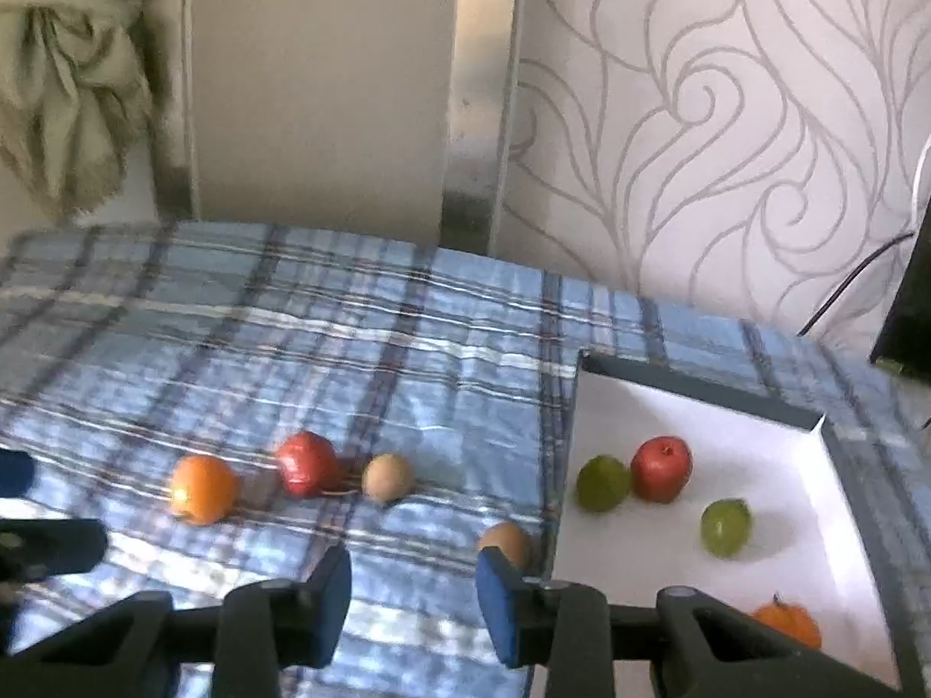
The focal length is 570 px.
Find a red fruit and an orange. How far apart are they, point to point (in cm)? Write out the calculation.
Red fruit: pixel (308, 463), depth ≈ 26.3 cm
Orange: pixel (205, 484), depth ≈ 24.7 cm
Offset across the image ≈ 4.7 cm
Depth offset = 26.3 - 24.7 = 1.6 cm
Straight-line distance = √(offset across the image² + depth offset²) = √(4.7² + 1.6²) = 5.0 cm
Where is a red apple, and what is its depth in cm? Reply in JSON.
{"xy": [662, 466], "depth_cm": 26.6}
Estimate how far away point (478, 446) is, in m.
0.313
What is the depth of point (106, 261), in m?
0.457
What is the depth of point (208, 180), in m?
0.571
